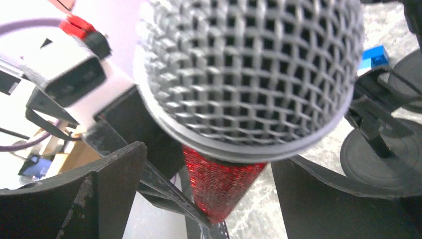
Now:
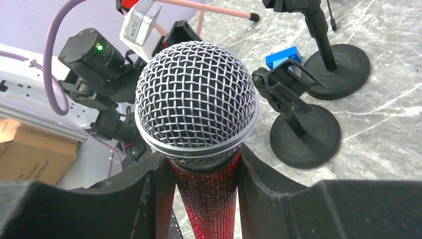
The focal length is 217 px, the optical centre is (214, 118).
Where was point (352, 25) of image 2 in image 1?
out of view
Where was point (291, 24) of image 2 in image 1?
[377, 18]
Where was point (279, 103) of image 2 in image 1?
[359, 119]
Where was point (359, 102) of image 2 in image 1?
out of view
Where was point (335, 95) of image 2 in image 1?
out of view
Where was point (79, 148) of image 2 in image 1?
hidden
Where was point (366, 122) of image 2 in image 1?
out of view
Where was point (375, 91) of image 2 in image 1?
out of view
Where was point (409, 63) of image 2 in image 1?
out of view
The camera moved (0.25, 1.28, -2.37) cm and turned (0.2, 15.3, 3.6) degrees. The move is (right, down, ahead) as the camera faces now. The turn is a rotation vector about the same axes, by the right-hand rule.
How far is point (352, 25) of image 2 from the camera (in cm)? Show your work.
Same point in image 1: out of view, so can't triangulate
Depth by eye ~ 40.6 cm
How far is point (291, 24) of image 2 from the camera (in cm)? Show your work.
Same point in image 1: (377, 18)
Lens distortion: small
Without the rotation = (377, 18) rotated by (-0.2, -15.3, -3.6) degrees = (295, 26)
Parallax in x = 295 - 291 = 4 px, too small to triangulate
Depth by eye ~ 49.8 cm
